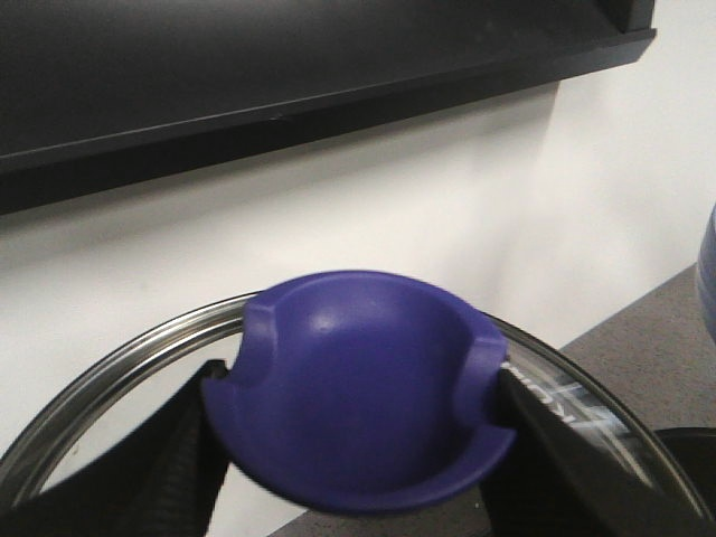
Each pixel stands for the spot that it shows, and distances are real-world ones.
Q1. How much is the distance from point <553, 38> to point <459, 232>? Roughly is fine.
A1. The distance separating point <553, 38> and point <459, 232> is roughly 16 centimetres.

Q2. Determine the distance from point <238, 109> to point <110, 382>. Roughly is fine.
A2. The straight-line distance between point <238, 109> and point <110, 382> is 13 centimetres.

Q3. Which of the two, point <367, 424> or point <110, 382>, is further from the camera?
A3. In this photo, of point <367, 424> and point <110, 382>, the more distant one is point <110, 382>.

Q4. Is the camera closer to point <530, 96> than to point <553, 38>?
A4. no

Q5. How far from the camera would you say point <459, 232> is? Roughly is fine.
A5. The distance between the lens and point <459, 232> is 45 centimetres.

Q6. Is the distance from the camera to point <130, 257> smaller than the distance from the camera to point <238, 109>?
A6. no

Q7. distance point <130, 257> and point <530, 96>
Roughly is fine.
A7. The estimated distance from point <530, 96> to point <130, 257> is 33 centimetres.

